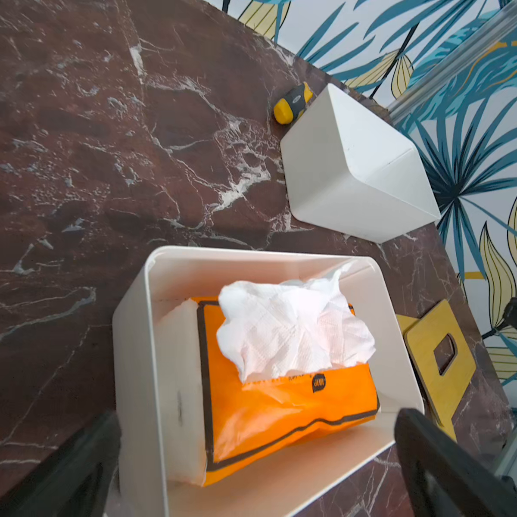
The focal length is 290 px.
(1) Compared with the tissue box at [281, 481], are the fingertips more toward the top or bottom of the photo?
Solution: Top
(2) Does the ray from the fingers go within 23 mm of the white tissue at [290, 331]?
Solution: No
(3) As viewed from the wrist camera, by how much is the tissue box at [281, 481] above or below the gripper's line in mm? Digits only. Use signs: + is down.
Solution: 95
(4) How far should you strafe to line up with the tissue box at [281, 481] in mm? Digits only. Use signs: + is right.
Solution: 14
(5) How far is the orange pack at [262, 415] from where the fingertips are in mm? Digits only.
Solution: 70
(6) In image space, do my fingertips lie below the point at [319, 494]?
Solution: No
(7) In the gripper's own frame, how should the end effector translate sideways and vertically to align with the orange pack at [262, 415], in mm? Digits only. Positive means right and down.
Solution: [3, 56]
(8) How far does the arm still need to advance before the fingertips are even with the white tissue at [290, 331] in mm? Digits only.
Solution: 78
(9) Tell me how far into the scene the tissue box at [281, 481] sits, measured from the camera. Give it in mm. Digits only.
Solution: 166
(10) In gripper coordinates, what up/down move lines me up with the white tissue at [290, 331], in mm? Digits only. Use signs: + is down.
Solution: 30
